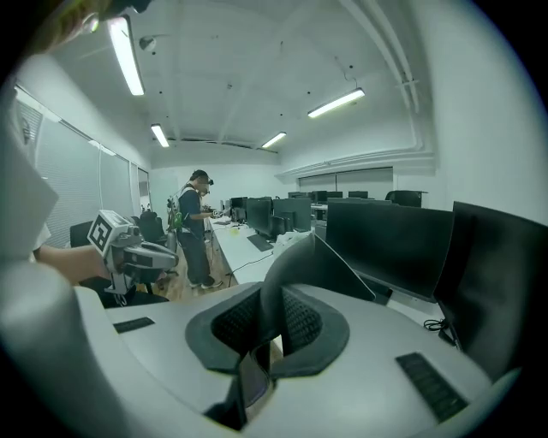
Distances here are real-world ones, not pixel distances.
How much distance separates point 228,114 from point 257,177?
256.3cm

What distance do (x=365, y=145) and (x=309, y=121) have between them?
1.729 m

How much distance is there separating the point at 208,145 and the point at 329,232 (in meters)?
5.002

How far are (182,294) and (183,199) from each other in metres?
1.325

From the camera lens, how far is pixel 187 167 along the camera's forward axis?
147.80 inches

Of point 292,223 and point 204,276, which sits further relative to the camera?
point 204,276

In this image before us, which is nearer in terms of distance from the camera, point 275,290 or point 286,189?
point 275,290

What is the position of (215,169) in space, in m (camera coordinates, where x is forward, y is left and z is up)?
(4.227, 2.044, 1.666)

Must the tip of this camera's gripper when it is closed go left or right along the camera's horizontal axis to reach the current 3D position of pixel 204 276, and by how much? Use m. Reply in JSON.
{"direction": "left", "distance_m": 0.982}

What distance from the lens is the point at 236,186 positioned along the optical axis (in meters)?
4.633

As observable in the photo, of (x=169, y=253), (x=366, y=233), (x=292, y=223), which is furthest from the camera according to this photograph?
(x=292, y=223)

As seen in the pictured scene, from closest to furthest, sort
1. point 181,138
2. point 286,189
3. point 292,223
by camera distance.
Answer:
point 292,223
point 181,138
point 286,189

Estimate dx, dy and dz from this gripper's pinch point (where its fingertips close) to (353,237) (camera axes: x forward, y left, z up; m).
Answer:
(0.429, -0.373, -0.041)

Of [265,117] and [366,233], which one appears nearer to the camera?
[366,233]

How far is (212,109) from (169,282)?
385.7 cm

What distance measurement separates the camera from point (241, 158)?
4653mm

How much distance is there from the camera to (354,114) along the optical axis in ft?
7.589

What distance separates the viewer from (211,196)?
4.237 meters

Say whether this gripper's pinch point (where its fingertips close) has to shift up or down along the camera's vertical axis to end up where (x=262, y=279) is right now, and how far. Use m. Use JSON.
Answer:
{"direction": "down", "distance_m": 0.327}

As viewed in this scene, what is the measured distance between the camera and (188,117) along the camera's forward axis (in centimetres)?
261.0

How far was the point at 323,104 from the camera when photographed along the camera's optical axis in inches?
73.88

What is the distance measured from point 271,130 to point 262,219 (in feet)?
12.591

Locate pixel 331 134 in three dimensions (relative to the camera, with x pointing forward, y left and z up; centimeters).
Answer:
(303.1, -160.6, 225.1)

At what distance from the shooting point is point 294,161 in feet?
15.043

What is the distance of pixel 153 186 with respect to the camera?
10.584 feet

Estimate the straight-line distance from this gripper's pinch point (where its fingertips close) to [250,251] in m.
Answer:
1.096

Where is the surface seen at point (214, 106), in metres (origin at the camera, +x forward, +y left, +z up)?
(2.423, 1.421, 2.680)
